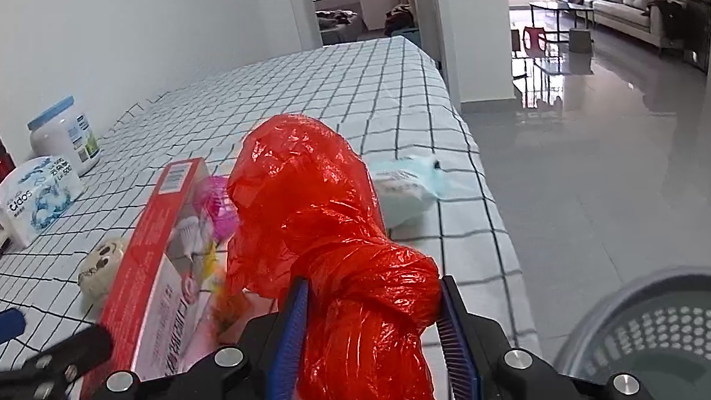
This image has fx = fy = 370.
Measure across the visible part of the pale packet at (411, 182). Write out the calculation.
True size: about 4.9 cm
Edge pixels: (403, 156), (421, 216)
Size in pixels = sqrt((421 - 403)^2 + (216 - 156)^2) = 63 px
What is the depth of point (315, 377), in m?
0.095
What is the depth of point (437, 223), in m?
0.283
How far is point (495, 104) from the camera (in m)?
2.320
